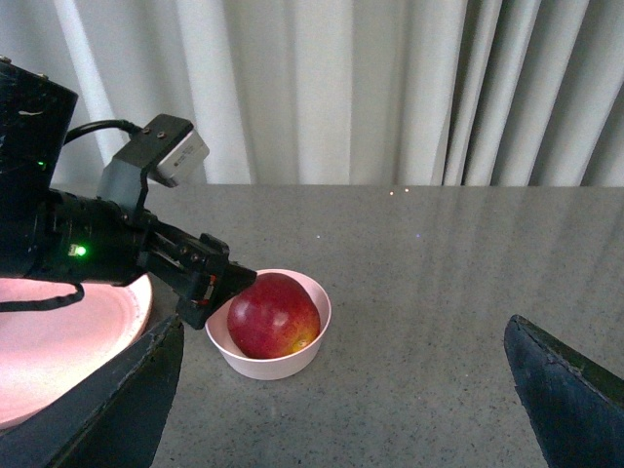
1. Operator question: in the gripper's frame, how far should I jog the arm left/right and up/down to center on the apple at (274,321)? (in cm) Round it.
4 cm left, 16 cm down
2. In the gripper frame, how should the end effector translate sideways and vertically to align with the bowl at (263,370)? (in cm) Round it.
5 cm left, 21 cm down
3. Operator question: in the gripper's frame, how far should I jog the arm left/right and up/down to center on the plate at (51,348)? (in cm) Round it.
27 cm left, 22 cm down
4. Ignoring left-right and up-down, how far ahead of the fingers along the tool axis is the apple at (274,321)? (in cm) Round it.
about 18 cm
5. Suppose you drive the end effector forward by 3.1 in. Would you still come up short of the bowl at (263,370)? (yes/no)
yes
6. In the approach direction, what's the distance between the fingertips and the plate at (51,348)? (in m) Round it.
about 0.21 m
